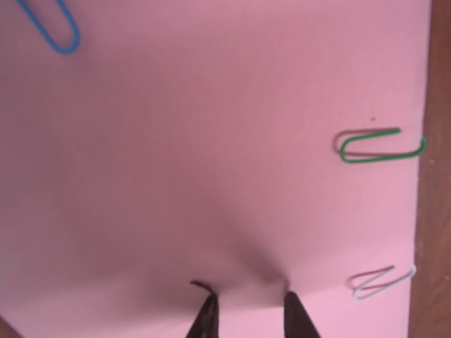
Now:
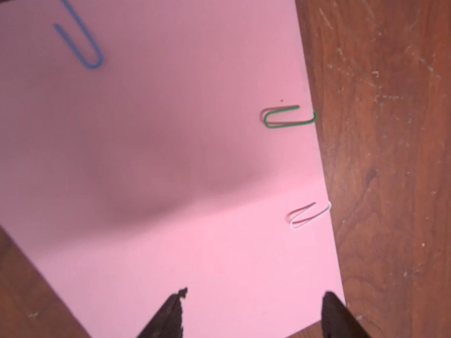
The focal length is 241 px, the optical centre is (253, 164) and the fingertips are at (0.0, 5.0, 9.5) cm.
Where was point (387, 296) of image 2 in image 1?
out of view
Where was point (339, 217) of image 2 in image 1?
[442, 272]
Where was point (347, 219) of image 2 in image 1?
out of view
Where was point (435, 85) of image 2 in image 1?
out of view
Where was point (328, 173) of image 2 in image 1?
[442, 214]
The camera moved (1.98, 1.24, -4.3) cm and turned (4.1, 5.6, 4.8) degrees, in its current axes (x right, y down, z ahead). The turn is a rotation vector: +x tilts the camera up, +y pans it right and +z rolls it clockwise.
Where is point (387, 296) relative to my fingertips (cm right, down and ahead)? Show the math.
In image 1: out of view, so can't triangulate
Depth by eye ≈ 18.0 cm
Right of the camera ≈ 10.1 cm
Down from the camera ≈ 9.2 cm
Offset = (right, down, depth) - fingertips = (10.1, 9.2, 18.0) - (0.0, 5.0, 9.5) = (10.1, 4.2, 8.5) cm
Between the fingers? no
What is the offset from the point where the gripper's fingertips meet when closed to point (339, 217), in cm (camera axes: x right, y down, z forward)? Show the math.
In image 1: (442, 272)
Lens distortion: small
Corrected for the turn = (442, 272) rotated by (-4.1, -5.6, -4.8) degrees = (420, 270)
Disparity in x = 420 - 339 = 81 px
Pixels from centre = 420 - 253 = 167 px
Depth = (focal length · move right - pixels from centre · move ahead) / disparity = (241 · 1.98 - 167 · (-4.3)) / 81 = (477.18 - (-718.1)) / 81 = 1195.28 / 81 = 14.8 cm
Right of the camera ≈ 5.3 cm
Down from the camera ≈ 3.0 cm
Offset = (right, down, depth) - fingertips = (5.3, 3.0, 14.8) - (0.0, 5.0, 9.5) = (5.3, -2.0, 5.3) cm
Between the fingers? no
